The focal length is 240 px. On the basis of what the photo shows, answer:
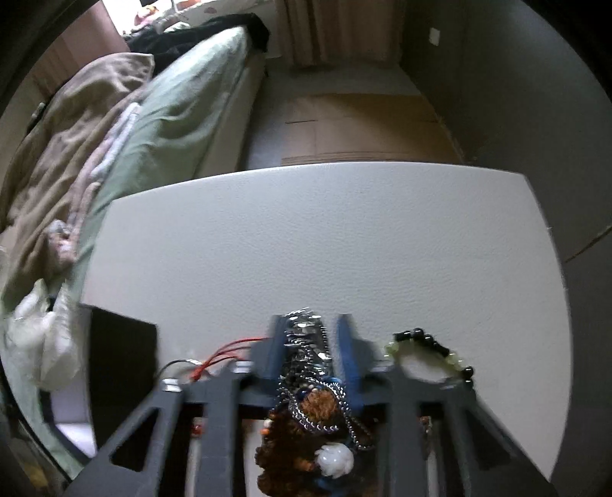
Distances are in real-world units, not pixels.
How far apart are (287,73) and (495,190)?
140.1cm

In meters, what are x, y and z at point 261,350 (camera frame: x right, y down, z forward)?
(-0.019, 0.035, 0.088)

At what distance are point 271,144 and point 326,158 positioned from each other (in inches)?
9.13

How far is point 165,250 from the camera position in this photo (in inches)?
6.16

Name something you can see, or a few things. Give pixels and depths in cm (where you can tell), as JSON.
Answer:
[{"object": "white bench", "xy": [344, 237], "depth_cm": 14.3}, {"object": "steel link chain", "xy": [308, 349]}, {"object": "dark open box", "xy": [122, 366], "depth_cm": 9.5}, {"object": "white bead", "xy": [335, 460], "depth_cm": 7.3}]

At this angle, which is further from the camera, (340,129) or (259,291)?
(340,129)

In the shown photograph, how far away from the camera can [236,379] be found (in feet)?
0.231

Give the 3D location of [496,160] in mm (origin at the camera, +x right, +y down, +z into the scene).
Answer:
(569, -313, 497)

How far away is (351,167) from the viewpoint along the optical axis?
6.38 inches

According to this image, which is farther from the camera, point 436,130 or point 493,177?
point 436,130

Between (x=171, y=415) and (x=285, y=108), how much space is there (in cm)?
112.2

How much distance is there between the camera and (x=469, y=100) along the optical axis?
0.529 m

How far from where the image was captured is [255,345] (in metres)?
0.092

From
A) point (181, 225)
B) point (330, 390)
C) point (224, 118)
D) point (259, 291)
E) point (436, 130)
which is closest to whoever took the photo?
point (330, 390)

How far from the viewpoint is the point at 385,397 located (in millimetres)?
64

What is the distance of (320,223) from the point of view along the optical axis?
5.83 inches

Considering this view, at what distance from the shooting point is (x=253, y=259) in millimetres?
145

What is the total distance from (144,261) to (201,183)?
80 millimetres
